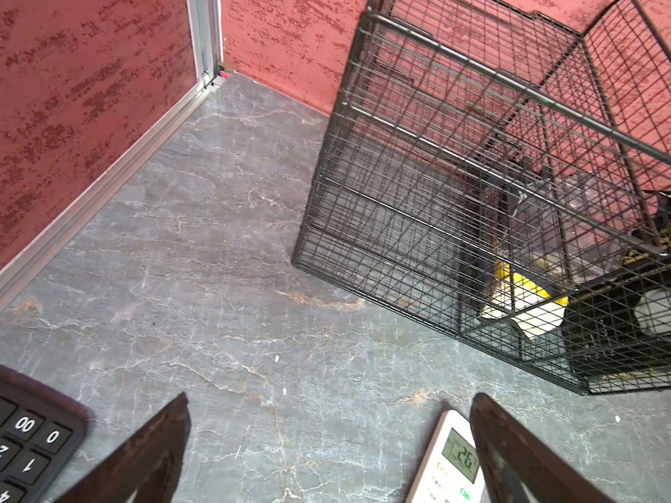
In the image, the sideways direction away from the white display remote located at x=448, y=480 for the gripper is left.
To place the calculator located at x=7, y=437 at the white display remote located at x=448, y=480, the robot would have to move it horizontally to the right in the image.
